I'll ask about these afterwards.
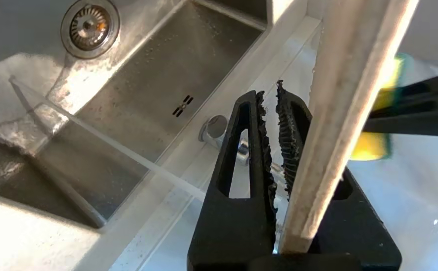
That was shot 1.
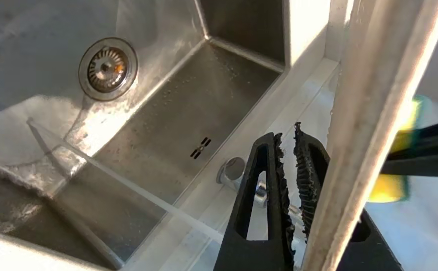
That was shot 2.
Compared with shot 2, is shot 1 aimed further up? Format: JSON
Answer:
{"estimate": "no"}
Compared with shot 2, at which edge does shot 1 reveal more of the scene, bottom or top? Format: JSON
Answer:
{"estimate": "bottom"}
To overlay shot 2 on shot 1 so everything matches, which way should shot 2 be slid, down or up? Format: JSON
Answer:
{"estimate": "up"}
